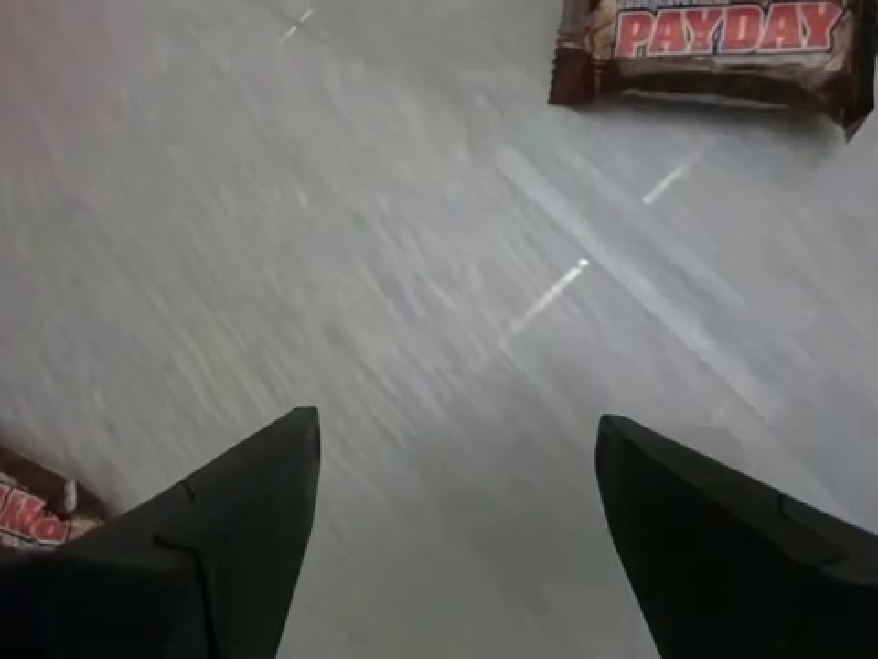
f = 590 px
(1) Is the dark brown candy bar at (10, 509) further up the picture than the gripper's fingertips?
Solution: no
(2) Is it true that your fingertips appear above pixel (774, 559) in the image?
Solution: yes
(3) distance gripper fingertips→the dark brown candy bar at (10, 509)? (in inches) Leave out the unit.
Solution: 6.6
